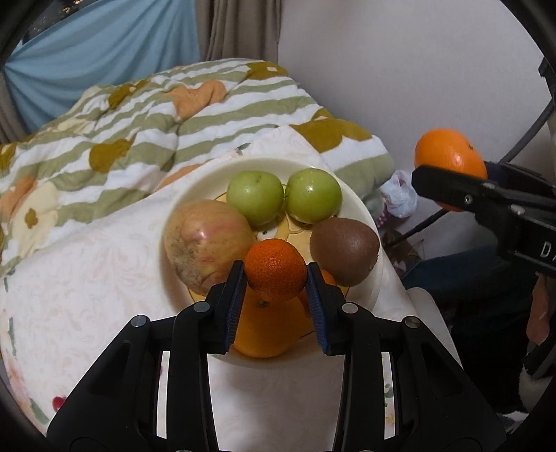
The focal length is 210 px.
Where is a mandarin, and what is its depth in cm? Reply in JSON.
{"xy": [275, 270], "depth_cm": 10.1}
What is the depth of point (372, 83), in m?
0.593
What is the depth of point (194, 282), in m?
0.133
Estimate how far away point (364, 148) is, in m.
0.430
